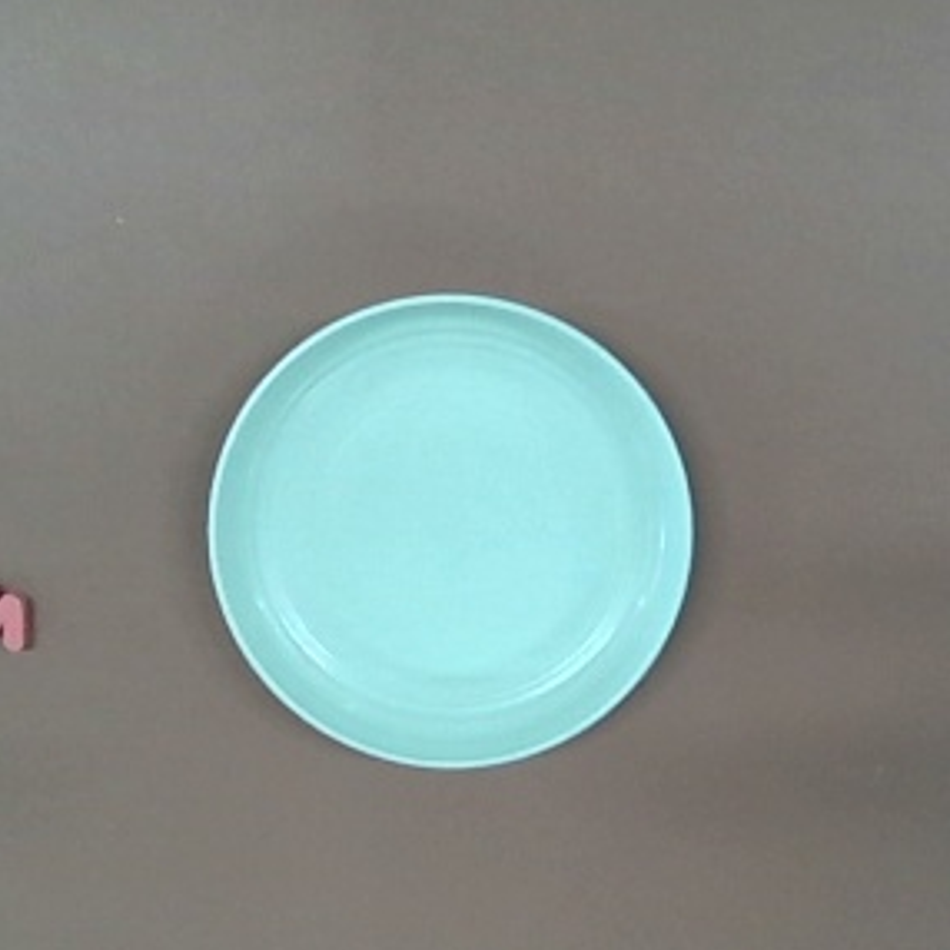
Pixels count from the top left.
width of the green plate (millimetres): 199
